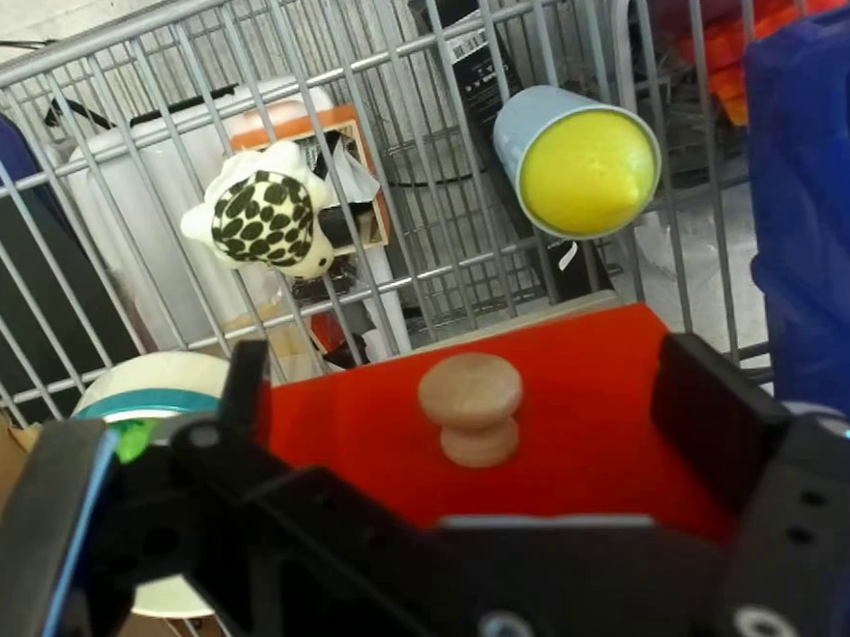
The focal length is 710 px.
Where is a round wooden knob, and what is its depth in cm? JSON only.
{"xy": [471, 405], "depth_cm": 16.2}
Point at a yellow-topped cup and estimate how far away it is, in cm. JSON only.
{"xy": [580, 162], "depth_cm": 23.6}
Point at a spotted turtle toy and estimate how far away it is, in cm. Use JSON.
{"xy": [266, 212], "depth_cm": 29.4}
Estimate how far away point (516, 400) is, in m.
0.165
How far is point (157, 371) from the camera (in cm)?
33.2
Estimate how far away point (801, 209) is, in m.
0.251
